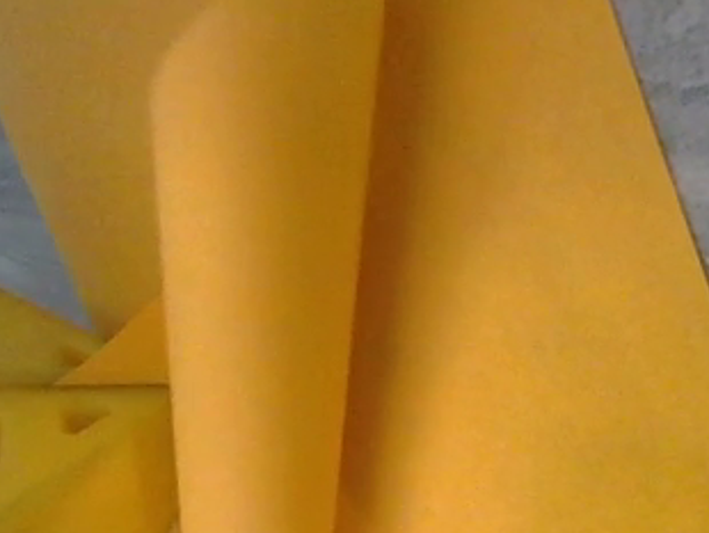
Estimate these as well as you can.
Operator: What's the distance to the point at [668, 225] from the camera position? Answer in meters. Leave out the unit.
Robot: 0.067
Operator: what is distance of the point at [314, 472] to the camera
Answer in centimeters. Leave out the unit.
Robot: 9.1
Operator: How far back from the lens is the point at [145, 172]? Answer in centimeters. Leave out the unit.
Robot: 12.1
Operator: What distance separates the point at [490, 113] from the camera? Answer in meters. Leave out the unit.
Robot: 0.076
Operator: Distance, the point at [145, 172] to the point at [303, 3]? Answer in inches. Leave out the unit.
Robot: 2.2
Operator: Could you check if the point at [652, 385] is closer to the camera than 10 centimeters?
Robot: yes
